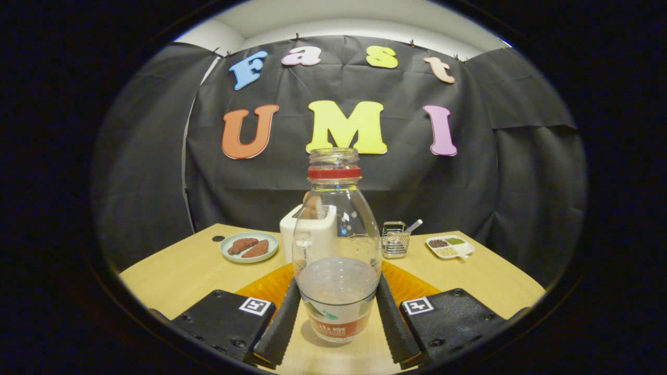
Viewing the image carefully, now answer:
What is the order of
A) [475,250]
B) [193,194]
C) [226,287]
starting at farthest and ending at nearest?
[193,194] → [475,250] → [226,287]

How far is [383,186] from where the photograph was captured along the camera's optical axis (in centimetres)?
70.3

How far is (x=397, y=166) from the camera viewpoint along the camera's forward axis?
69.5cm

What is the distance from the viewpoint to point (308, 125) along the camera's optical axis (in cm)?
70.8

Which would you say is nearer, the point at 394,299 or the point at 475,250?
the point at 394,299

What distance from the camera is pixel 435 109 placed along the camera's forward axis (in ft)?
2.181

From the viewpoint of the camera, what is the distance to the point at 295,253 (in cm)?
9.6

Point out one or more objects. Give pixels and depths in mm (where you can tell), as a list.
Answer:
- clear cup (364, 242)
- orange coaster (263, 287): 88 mm
- white divided tray (450, 247): 454 mm
- wooden table (177, 276)
- utensil (415, 226): 436 mm
- white boxy appliance (288, 234): 350 mm

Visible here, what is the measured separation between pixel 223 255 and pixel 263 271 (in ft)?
0.592

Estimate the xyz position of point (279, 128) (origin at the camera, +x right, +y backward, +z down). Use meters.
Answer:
(-0.276, -0.714, -0.351)

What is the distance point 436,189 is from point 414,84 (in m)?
0.660

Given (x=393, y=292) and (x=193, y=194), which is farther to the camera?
(x=193, y=194)

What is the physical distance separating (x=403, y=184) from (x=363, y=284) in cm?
67.7

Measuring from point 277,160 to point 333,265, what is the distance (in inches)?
28.52

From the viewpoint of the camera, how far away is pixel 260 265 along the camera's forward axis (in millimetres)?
411

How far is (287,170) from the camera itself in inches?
28.40

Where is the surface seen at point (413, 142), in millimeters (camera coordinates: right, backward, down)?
(338, -684, -264)

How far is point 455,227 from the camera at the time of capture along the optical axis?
724 millimetres
